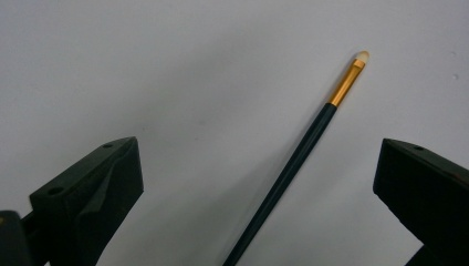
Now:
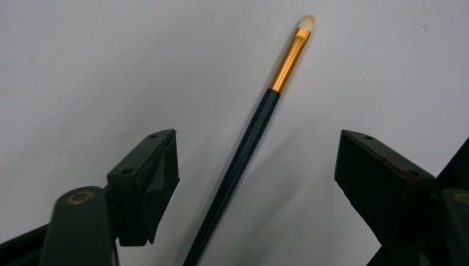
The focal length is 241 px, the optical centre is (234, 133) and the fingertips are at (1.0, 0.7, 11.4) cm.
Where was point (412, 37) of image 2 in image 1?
[445, 81]
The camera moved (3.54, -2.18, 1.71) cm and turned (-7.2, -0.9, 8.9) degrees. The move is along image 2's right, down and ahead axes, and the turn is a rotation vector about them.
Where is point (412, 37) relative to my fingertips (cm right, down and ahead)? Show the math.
In image 1: (445, 81)
Lens distortion: small
Corrected for the turn = (445, 81) rotated by (7.2, 0.9, -8.9) degrees = (448, 12)
Disparity in x = 448 - 412 = 36 px
Pixels from centre = 448 - 234 = 214 px
Depth = (focal length * move right - pixels from centre * move ahead) / disparity = (241 * 3.54 - 214 * 1.71) / 36 = (853.14 - 365.94) / 36 = 487.2 / 36 = 13.5 cm
Right of the camera = (x - centre x) * depth / focal length = (412 - 234) * 13.5 / 241 = 10.0 cm
Down from the camera = (y - centre y) * depth / focal length = (37 - 133) * 13.5 / 241 = -5.4 cm
From the fingertips = (right, down, depth) - fingertips = (10.0, -5.4, 13.5) - (1.0, 0.7, 11.4) = (9.0, -6.1, 2.1) cm
Would the fingertips close on that exact spot? no
